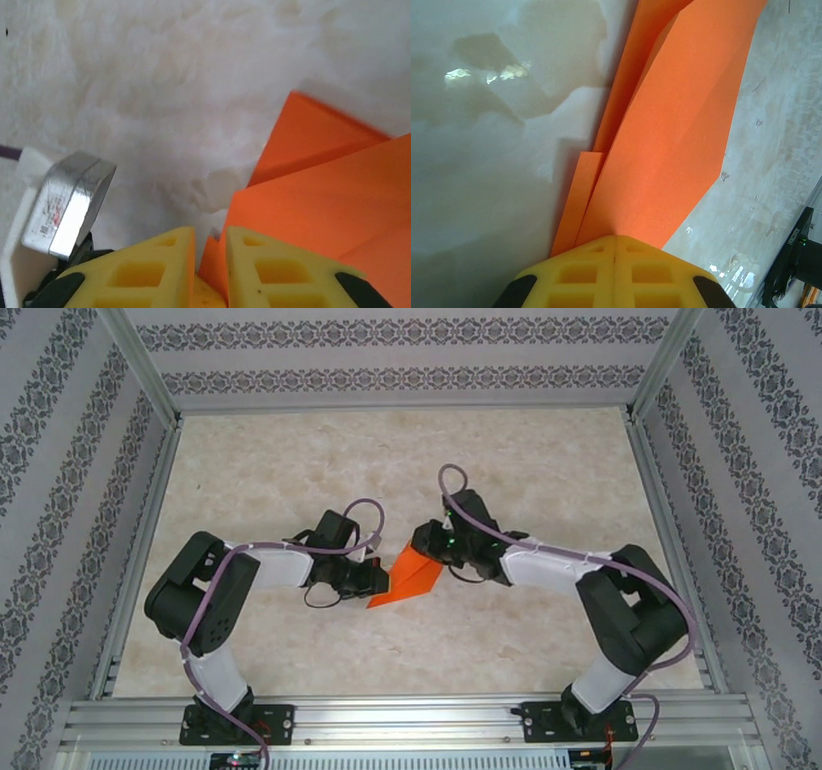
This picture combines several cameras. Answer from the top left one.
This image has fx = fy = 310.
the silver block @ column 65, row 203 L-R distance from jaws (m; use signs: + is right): -0.062
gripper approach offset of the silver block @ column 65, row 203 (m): 0.035
